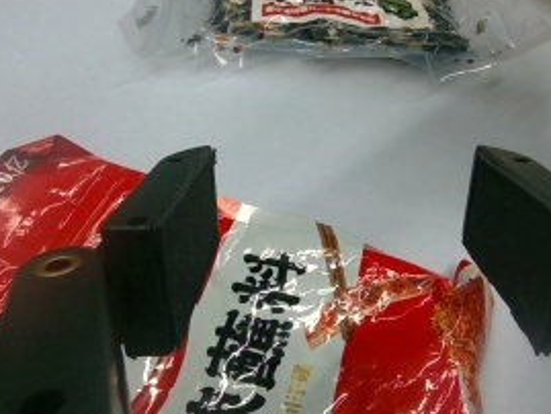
Judging by depth only, is point x=482, y=58 nearer to the viewer than the red packet @ x=291, y=343?
No
Please tell me the depth of point x=314, y=408 as seen from the camera.
Around 14.3 cm
Check which of point x=519, y=306 and point x=228, y=218 is farther from the camera.
Point x=228, y=218
Report the point-to-point distance between point x=504, y=353 and the red packet @ x=291, y=343.
Around 8.6 cm
which is deeper point x=504, y=353 or point x=396, y=187
Point x=396, y=187
Tell me how far into the scene point x=171, y=406 sits, measured from the camera.
Around 15.0 cm
